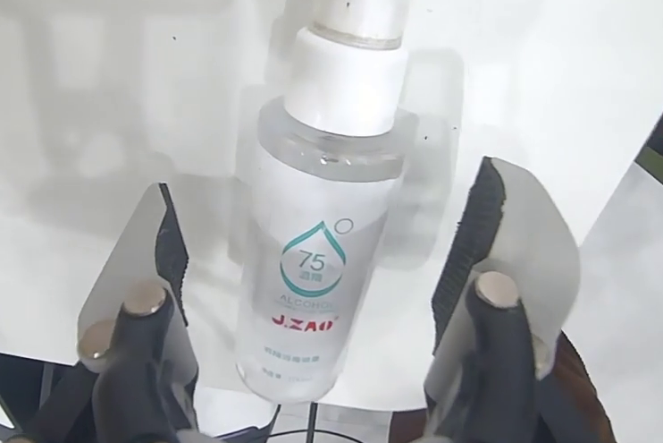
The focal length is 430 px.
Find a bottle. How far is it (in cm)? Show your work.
Pixel: (329, 156)
Endpoints: (258, 136), (403, 156)
Apparent span = √((403 − 258)² + (156 − 136)²) = 146 px
True span ≈ 3.5 cm
Distance from the camera = focal length × true span ÷ apparent span = 430 × 3.5 ÷ 146 = 10.3 cm
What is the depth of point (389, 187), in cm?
10.3
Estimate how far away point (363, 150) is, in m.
0.10
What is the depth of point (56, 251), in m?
0.16
